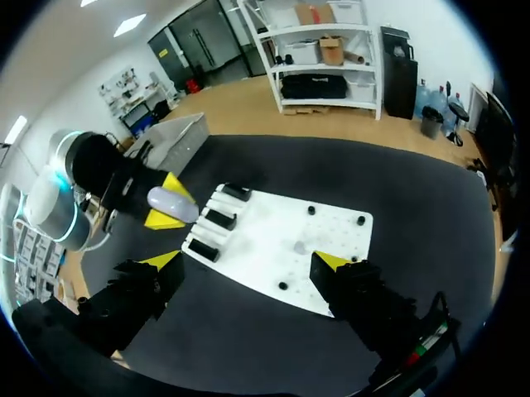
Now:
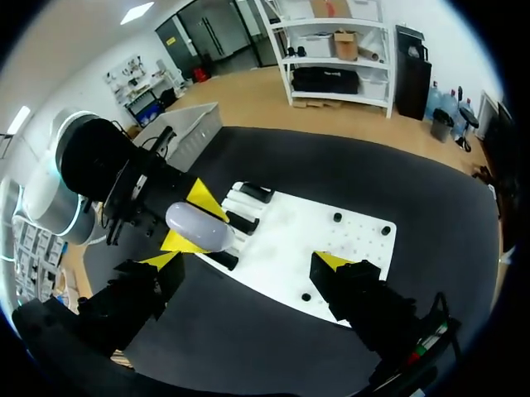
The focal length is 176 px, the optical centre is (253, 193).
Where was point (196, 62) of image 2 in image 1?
[188, 74]
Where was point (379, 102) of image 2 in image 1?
[367, 105]
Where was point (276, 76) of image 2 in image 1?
[265, 85]
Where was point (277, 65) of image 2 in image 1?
[266, 74]
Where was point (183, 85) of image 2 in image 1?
[176, 97]
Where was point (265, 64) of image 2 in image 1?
[255, 73]
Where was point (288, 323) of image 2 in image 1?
[268, 313]
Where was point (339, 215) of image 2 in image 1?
[312, 208]
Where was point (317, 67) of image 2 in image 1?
[305, 74]
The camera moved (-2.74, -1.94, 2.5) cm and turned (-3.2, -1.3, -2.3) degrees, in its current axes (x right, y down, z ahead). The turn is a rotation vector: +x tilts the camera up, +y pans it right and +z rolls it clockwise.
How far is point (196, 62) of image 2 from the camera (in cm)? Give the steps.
Same point in image 1: (188, 74)
Lens distortion: too large to triangulate
Depth ≈ 349.9 cm
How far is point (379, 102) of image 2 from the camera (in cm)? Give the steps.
Same point in image 1: (367, 105)
Lens distortion: too large to triangulate
Depth ≈ 125.8 cm
